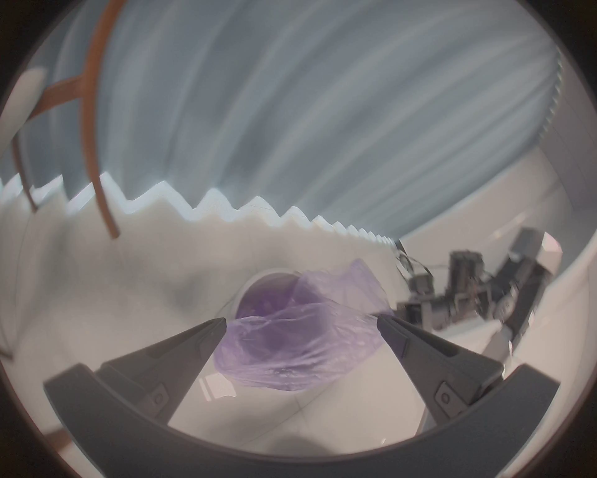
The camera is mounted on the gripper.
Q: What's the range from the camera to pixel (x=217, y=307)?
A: Roughly 0.402 m
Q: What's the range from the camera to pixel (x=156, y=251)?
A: Roughly 0.355 m
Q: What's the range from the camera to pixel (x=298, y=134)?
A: Roughly 0.379 m
